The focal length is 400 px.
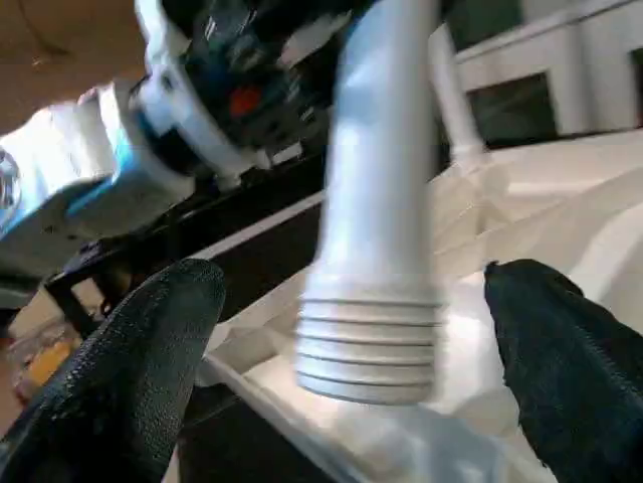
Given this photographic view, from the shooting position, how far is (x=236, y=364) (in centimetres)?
36.4

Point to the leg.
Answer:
(376, 252)
